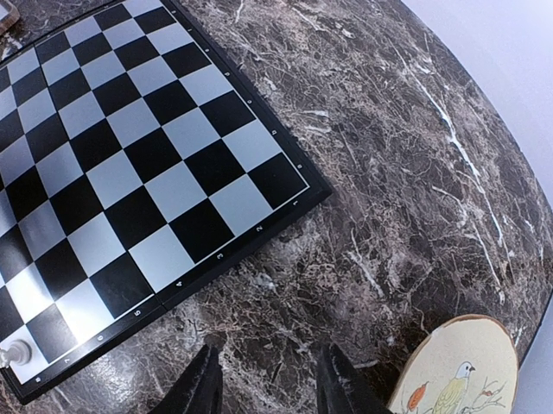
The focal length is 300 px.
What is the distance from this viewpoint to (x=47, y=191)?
0.549 feet

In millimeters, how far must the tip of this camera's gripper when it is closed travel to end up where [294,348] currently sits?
115

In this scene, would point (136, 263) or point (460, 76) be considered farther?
point (460, 76)

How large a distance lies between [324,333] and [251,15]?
307mm

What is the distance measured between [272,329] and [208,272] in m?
0.062

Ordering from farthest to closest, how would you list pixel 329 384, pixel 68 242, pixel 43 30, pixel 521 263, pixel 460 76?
pixel 460 76 → pixel 521 263 → pixel 43 30 → pixel 68 242 → pixel 329 384

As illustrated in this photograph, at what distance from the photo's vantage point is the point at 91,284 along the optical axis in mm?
162

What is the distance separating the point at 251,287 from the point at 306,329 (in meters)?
0.051

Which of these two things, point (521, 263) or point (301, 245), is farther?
point (521, 263)

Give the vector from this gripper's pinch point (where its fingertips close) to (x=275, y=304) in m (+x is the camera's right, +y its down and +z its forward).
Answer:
(0.004, 0.016, 0.108)

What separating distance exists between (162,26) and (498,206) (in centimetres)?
40.8

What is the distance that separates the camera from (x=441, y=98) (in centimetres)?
29.9

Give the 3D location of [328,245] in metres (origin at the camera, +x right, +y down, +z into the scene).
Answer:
(0.046, 0.029, 0.221)

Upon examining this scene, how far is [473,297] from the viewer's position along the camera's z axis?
0.242 meters

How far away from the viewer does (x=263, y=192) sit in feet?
0.663

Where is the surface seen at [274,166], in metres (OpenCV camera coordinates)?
(0.004, -0.029, 0.209)

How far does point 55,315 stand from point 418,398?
286mm

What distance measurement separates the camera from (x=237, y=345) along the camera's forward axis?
188 mm

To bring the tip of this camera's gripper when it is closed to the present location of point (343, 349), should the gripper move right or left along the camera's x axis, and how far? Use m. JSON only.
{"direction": "right", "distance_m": 0.057}

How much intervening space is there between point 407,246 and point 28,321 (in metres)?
0.300

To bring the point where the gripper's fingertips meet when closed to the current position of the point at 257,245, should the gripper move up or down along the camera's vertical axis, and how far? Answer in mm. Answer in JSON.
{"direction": "up", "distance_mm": 27}

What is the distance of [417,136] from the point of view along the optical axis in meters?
0.271

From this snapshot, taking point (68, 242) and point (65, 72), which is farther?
point (65, 72)

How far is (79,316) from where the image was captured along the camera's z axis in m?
0.155

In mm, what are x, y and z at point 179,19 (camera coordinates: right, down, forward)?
(-82, -173, 226)

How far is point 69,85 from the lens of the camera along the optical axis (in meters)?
0.188

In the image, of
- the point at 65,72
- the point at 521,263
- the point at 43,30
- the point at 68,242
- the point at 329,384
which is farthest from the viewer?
the point at 521,263
